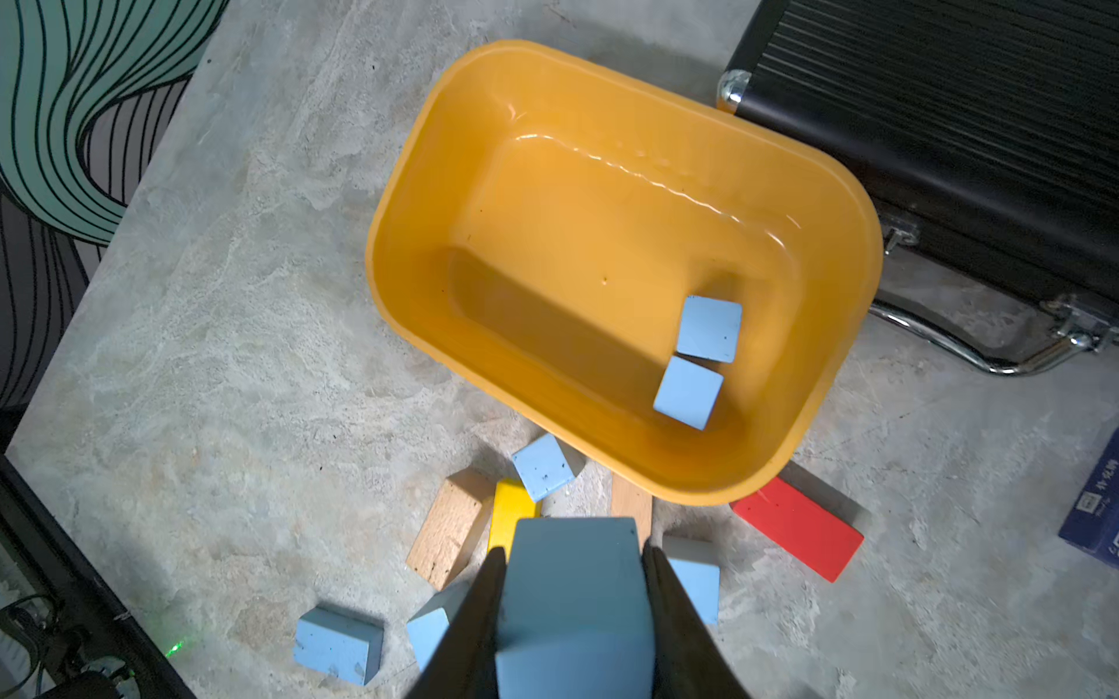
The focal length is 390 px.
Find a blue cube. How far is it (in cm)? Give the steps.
Pixel: (689, 384)
Edge pixels: (677, 419), (698, 365)
Span in pixels = √((698 − 677)² + (419 − 365)²) = 58 px
True span ≈ 3.0 cm
Distance from the camera = focal length × true span ÷ span in pixels = 390 × 3.0 ÷ 58 = 20.2 cm
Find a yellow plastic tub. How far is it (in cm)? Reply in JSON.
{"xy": [580, 197], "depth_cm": 26.1}
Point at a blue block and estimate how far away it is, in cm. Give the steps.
Pixel: (577, 615)
Edge pixels: (500, 608), (650, 608)
Span in pixels = 650 − 500 = 150 px
True span ≈ 2.8 cm
Distance from the camera = focal length × true span ÷ span in pixels = 390 × 2.8 ÷ 150 = 7.3 cm
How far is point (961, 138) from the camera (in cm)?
16.3
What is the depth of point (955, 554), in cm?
21.0
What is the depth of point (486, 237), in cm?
27.7
